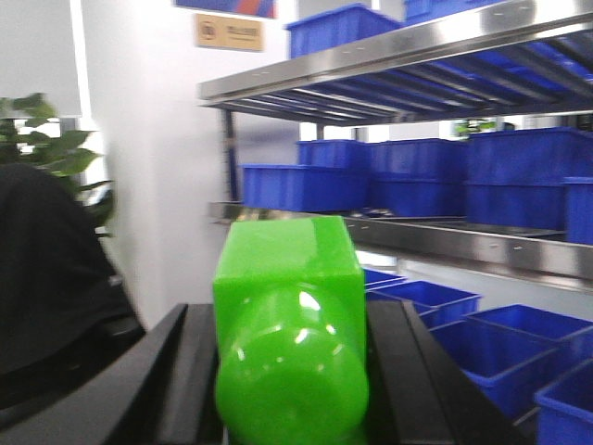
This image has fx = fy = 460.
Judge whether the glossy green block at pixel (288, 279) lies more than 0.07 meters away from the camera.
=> Yes.
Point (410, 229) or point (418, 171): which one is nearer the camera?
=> Point (410, 229).
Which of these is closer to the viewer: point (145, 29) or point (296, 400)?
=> Point (296, 400).
